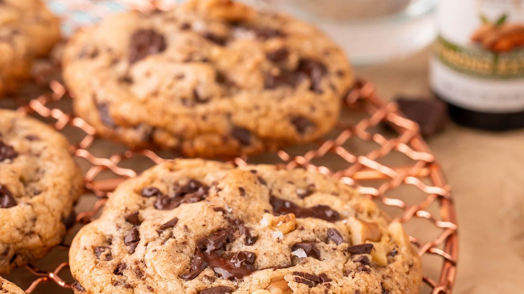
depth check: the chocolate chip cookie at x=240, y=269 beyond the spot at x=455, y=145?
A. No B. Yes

A

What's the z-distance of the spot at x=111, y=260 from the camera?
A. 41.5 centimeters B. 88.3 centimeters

A

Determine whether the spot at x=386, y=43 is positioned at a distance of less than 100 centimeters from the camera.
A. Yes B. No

A

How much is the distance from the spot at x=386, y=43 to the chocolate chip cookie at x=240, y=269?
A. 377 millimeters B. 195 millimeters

B

